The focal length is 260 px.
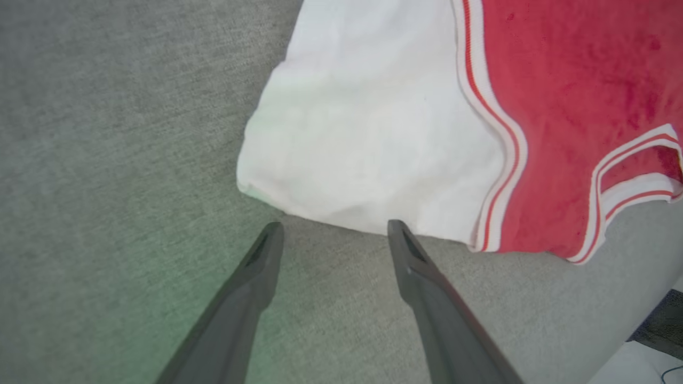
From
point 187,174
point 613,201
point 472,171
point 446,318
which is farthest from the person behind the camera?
point 613,201

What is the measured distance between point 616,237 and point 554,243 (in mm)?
83

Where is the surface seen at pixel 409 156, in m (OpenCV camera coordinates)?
(0.031, -0.013, 0.116)

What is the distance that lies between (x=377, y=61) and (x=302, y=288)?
10.2cm

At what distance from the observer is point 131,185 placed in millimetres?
92

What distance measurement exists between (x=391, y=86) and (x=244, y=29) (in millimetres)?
65

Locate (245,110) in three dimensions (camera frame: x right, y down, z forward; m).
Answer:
(-0.037, -0.029, 0.103)

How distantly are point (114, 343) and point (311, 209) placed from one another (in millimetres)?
87

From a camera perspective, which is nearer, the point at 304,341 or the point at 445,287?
the point at 445,287

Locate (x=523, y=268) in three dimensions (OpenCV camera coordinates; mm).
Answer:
(106, 48, 148)

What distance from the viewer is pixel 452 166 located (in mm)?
125

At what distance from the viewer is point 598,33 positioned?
153mm

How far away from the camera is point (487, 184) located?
0.431ft

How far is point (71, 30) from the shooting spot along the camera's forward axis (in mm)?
89

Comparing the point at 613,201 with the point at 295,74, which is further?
the point at 613,201

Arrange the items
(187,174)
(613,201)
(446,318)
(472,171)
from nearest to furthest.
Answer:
1. (446,318)
2. (187,174)
3. (472,171)
4. (613,201)

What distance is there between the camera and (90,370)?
3.51 inches

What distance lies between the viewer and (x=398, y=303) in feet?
0.409

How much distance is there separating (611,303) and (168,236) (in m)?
0.292

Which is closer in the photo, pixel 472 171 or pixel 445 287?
pixel 445 287

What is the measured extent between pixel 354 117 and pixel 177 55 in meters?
0.072

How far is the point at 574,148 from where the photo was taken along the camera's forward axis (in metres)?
0.147

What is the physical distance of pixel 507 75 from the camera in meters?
0.133
